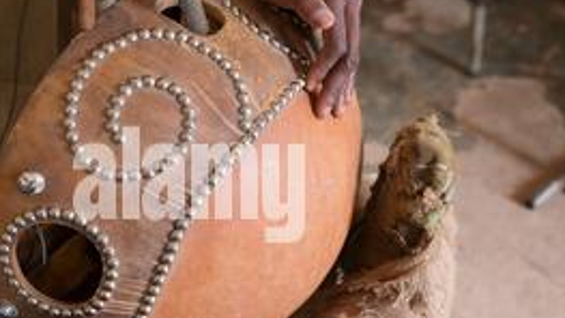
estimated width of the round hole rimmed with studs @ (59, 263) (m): 0.13
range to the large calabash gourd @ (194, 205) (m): 1.40
